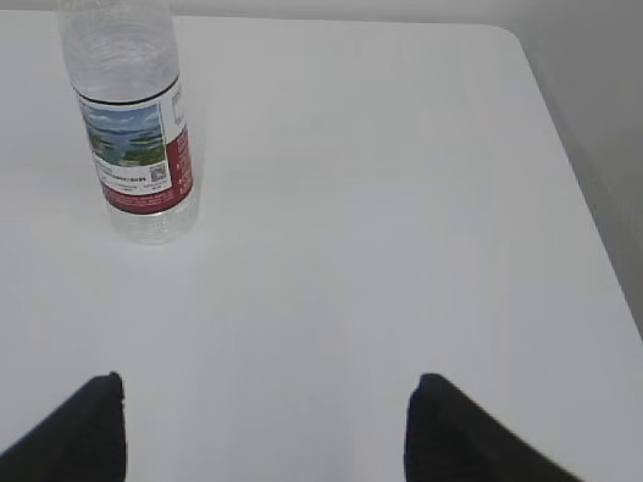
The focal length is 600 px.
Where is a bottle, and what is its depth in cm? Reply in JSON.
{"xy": [120, 48], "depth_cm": 31.7}
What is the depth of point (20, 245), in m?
0.43
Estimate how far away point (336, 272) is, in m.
0.42
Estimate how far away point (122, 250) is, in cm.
42.8
